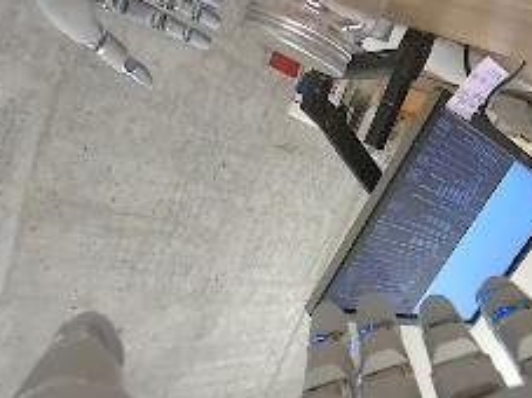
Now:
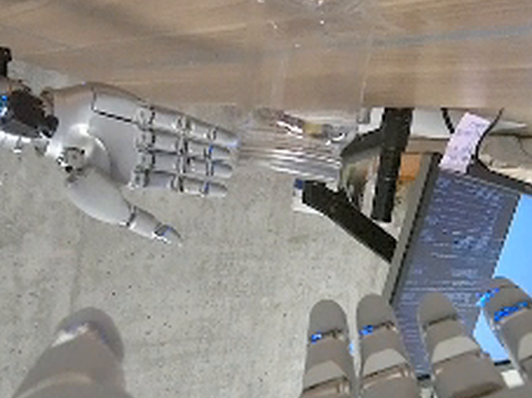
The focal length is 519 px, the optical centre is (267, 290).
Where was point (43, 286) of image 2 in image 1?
[11, 117]
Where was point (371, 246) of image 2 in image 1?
[356, 173]
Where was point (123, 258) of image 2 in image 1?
[102, 113]
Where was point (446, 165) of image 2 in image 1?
[453, 106]
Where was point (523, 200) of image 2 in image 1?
[515, 167]
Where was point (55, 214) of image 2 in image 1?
[37, 41]
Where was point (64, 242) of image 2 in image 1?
[42, 76]
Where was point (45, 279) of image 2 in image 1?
[15, 111]
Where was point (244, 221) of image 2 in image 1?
[237, 112]
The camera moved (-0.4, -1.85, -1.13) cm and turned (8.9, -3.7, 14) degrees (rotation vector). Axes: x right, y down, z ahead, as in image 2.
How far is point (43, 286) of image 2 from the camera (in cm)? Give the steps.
Same point in image 1: (11, 117)
Lens distortion: small, but non-square pixels can throw off triangulation
Estimated depth ≈ 103.5 cm
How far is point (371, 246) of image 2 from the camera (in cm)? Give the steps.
Same point in image 1: (356, 173)
Lens distortion: small, but non-square pixels can throw off triangulation
Estimated depth ≈ 105.6 cm
